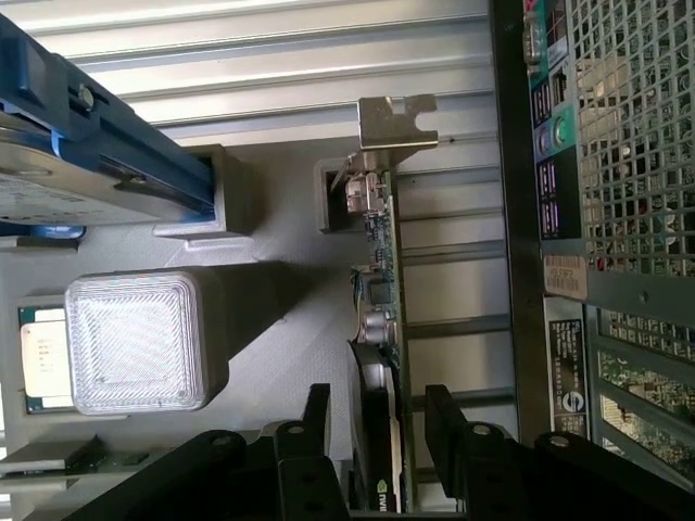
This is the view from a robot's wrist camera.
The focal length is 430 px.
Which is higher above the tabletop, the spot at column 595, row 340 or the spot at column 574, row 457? spot at column 574, row 457
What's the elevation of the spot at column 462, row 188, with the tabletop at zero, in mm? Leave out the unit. 0
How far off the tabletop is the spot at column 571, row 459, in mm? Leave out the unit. 133
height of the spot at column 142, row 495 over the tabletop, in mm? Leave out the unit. 147
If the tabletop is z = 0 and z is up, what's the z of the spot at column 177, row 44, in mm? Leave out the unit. 0
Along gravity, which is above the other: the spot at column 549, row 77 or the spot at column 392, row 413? spot at column 392, row 413
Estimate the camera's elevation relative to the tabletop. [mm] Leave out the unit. 224
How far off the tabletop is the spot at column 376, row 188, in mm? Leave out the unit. 77
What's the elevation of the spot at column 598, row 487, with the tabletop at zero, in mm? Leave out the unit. 139
